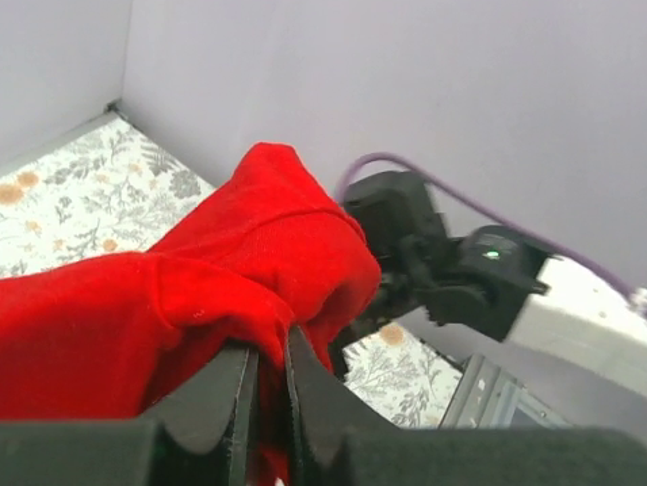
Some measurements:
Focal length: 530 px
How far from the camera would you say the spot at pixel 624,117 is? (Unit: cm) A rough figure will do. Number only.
59
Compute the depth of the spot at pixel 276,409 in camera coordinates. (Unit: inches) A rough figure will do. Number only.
5
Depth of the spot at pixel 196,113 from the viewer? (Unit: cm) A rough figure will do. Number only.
86
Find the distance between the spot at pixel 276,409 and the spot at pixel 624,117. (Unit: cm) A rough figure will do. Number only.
60
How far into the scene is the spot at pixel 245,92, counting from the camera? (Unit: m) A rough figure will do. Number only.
0.80
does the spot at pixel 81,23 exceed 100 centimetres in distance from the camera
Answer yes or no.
no
